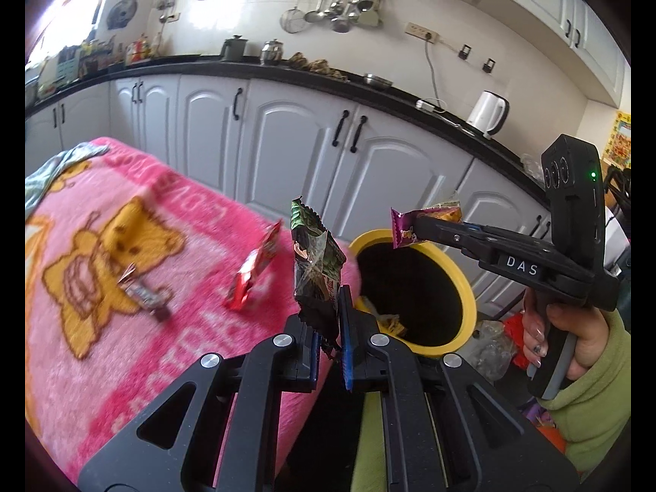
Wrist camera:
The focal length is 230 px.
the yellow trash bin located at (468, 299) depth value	0.385m
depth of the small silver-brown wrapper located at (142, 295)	0.172m
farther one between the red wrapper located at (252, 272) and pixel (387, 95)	Pixel (387, 95)
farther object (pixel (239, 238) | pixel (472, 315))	Pixel (472, 315)
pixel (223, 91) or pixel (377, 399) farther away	Pixel (223, 91)
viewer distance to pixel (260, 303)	0.222m
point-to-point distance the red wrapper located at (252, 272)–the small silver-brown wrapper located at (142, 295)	0.120m
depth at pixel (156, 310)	0.173m
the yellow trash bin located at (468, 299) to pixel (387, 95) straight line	0.573m
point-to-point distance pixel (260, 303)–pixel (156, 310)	0.110m
